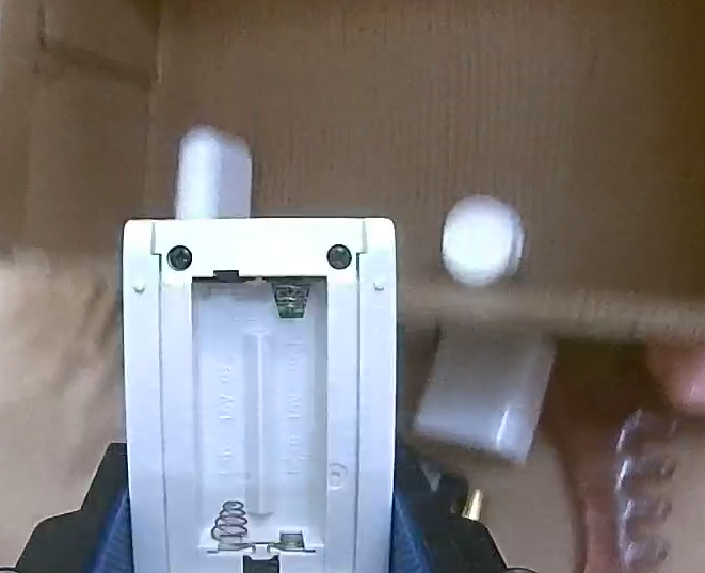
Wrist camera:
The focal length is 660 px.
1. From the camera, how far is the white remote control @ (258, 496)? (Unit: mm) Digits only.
107
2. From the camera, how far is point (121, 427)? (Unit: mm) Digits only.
286
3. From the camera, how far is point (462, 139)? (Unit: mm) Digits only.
262
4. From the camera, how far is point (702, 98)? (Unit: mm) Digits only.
223
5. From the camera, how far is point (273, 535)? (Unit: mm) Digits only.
106
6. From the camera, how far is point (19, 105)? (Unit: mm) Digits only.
242
